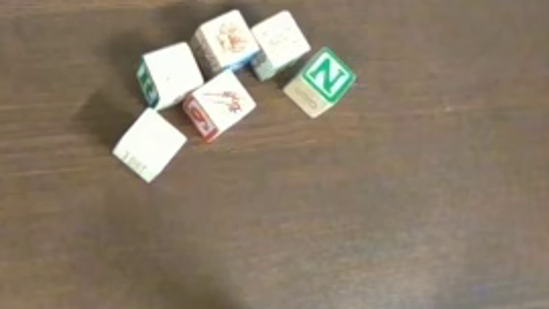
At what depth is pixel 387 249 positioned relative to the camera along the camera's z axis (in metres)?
0.472

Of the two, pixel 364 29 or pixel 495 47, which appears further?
pixel 495 47

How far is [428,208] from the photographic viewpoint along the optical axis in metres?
0.492

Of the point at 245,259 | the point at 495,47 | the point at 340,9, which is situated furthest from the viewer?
the point at 495,47

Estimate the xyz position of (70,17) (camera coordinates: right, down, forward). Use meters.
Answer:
(-0.135, -0.090, 0.426)

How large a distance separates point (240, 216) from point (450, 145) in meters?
0.174

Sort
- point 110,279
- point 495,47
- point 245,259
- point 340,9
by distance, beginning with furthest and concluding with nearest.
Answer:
1. point 495,47
2. point 340,9
3. point 245,259
4. point 110,279

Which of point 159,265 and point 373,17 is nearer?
point 159,265

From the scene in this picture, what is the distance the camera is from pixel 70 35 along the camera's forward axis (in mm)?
423

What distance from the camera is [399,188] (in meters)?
0.487

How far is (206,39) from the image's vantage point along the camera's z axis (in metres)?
0.424

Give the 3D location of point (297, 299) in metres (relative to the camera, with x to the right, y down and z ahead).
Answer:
(0.014, 0.096, 0.438)

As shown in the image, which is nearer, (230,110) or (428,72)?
(230,110)

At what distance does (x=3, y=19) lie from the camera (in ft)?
1.340

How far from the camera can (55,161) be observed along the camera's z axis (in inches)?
15.73

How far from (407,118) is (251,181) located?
0.436ft

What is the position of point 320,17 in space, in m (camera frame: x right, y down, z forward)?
(0.031, -0.099, 0.497)

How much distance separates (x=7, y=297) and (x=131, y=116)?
0.139m

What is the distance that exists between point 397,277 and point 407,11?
0.662ft

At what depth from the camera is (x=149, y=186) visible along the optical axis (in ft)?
1.373

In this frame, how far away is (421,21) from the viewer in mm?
530

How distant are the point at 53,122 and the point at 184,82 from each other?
86 millimetres

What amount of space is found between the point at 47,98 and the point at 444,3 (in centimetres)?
31.4
